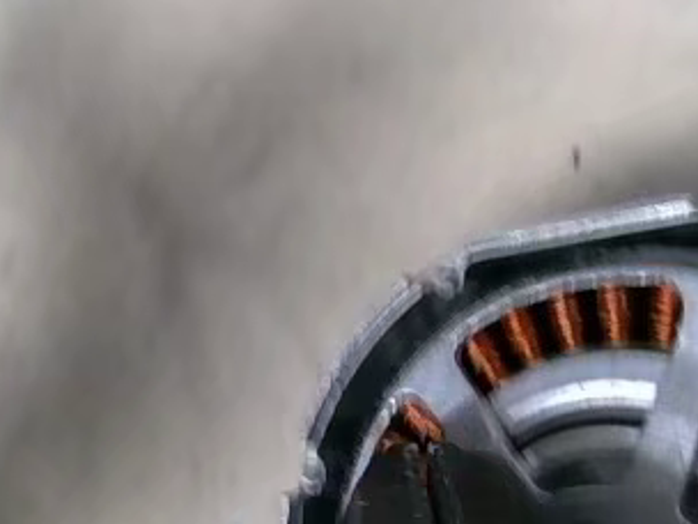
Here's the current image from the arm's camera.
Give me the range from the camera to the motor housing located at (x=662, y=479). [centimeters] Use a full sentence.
From the lens, the motor housing located at (x=662, y=479) is about 8.8 centimeters away.

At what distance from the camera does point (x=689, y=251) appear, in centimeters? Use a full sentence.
The distance from the camera to point (x=689, y=251) is 8.8 centimeters.

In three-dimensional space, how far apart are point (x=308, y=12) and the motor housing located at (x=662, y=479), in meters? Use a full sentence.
The vector from point (x=308, y=12) to the motor housing located at (x=662, y=479) has a length of 0.092 meters.

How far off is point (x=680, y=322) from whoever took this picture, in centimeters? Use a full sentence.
Point (x=680, y=322) has a depth from the camera of 8.7 centimeters.

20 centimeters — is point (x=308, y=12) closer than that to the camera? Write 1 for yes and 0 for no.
1

